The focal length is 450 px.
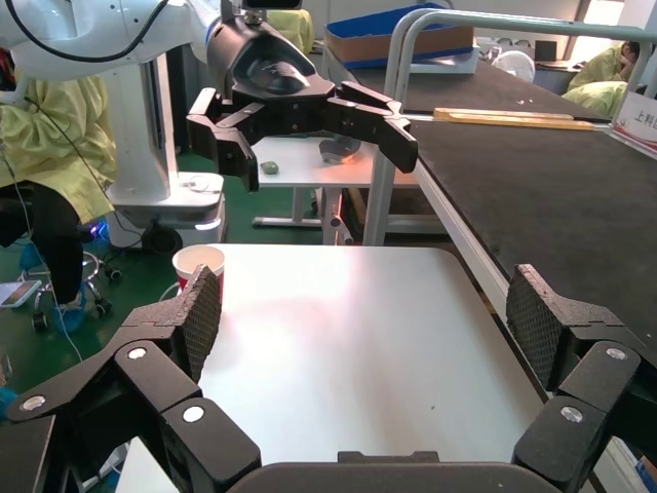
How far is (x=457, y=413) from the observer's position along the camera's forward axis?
24.98 inches

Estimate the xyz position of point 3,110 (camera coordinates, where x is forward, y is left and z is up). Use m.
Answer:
(1.493, 1.082, 0.453)

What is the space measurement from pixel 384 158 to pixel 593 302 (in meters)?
0.70

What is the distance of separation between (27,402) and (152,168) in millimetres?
1997

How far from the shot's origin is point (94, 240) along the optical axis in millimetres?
2138

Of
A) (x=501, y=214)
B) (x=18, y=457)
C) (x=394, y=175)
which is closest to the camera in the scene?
(x=18, y=457)

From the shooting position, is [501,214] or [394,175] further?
[394,175]

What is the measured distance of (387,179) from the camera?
3.736 feet

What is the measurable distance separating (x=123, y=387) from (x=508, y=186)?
0.76 m

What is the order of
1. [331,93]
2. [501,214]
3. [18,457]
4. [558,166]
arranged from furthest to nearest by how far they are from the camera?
1. [558,166]
2. [501,214]
3. [331,93]
4. [18,457]

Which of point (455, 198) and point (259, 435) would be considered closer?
point (259, 435)

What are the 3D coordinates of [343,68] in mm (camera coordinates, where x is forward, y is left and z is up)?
(1616, -54, 641)

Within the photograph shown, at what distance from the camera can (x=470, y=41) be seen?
1.54 meters

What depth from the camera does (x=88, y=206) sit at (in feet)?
5.26

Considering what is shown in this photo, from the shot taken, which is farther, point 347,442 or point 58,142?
point 58,142

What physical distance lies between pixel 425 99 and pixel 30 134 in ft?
4.26

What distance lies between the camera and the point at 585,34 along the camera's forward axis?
1034 millimetres

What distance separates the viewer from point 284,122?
0.33 m

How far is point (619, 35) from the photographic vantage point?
40.67 inches

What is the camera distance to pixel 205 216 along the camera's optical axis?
6.747 feet

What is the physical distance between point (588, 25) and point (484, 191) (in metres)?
0.62

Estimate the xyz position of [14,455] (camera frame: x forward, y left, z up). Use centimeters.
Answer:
(7.5, 5.3, -3.5)

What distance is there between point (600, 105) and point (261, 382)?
2.74 metres
